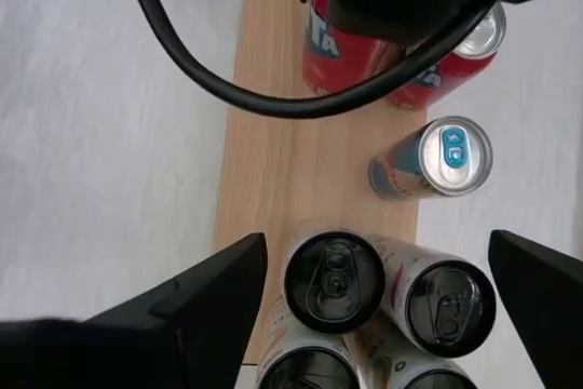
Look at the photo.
To place a caption next to the silver-and-red cola can at pixel column 471, row 57 inside the gap between the silver-and-red cola can at pixel column 471, row 57 and the gripper, should it sit to the left or right of the silver-and-red cola can at pixel column 471, row 57?
(A) right
(B) left
B

The silver Diet Coke can at pixel column 396, row 366 should sit in the middle of the final image. Adding canvas is not allowed, only trimming: which side, left or right?
(A) right
(B) left
B

